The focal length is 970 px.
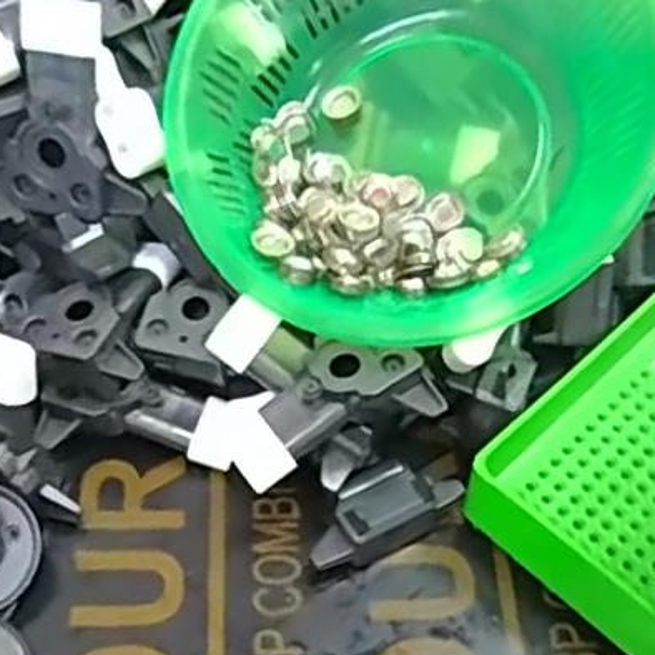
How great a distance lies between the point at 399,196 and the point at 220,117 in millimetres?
67

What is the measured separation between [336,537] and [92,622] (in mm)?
84

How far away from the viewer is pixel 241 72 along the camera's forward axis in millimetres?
354

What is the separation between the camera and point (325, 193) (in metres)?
0.35

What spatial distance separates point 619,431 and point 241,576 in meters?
0.15

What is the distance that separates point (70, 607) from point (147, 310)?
0.10 meters

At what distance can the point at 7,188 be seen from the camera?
0.34m

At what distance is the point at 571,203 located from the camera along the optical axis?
0.33m

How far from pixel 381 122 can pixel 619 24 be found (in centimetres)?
9.4

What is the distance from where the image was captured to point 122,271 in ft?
1.13

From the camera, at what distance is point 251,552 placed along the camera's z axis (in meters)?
0.32

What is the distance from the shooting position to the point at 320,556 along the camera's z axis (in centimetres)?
31.2

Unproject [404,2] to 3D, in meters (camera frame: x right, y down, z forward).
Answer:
(0.028, -0.115, 0.367)

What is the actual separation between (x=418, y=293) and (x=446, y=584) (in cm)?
9.9

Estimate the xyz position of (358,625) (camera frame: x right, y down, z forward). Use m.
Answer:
(0.010, 0.099, 0.309)

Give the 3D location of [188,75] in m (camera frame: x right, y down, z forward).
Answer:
(-0.046, -0.082, 0.337)

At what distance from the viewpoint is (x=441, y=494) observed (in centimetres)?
33.1

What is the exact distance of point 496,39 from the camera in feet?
1.19
